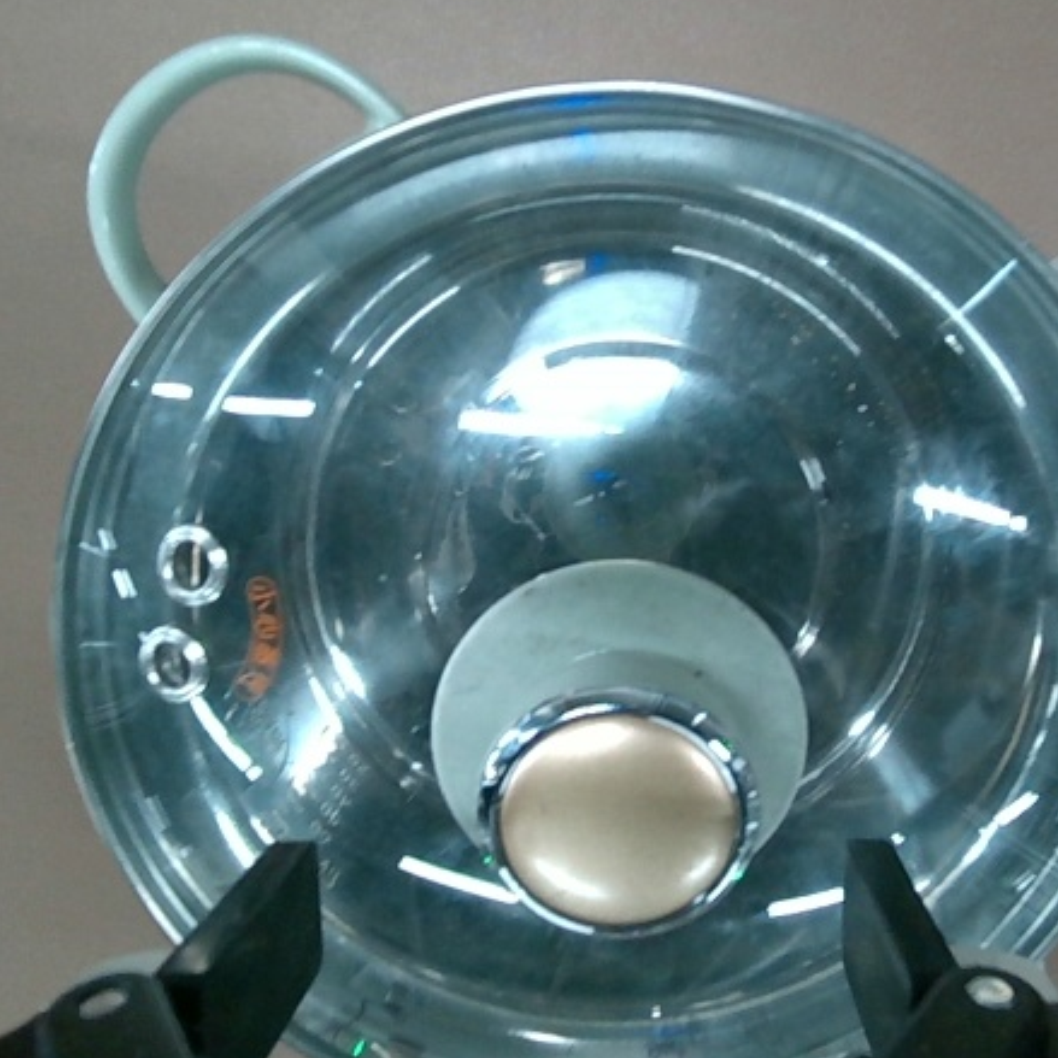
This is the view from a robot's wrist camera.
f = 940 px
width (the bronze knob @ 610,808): 0.062 m
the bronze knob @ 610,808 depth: 0.151 m
